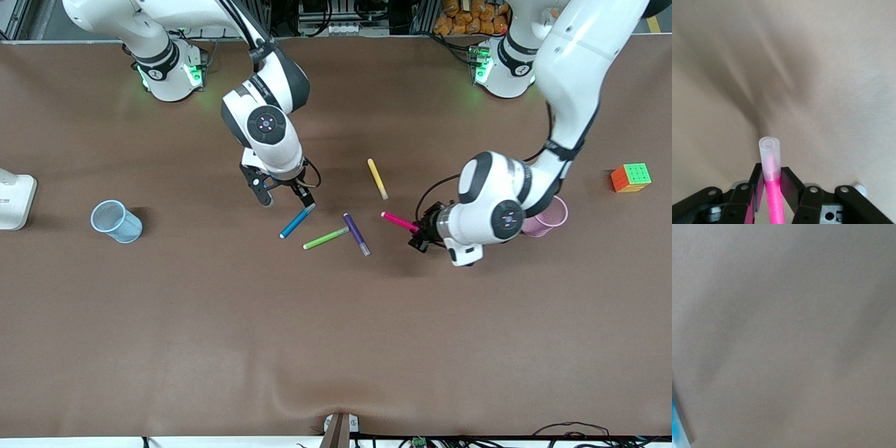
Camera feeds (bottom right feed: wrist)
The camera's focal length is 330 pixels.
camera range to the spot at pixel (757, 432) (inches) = 9.4
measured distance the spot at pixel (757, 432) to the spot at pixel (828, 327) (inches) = 3.6
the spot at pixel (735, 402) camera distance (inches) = 9.1
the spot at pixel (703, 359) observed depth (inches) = 8.8
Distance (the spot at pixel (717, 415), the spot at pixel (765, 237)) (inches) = 5.0
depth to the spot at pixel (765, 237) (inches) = 8.8
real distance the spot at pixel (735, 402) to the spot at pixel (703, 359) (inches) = 1.5
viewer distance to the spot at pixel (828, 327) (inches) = 9.5
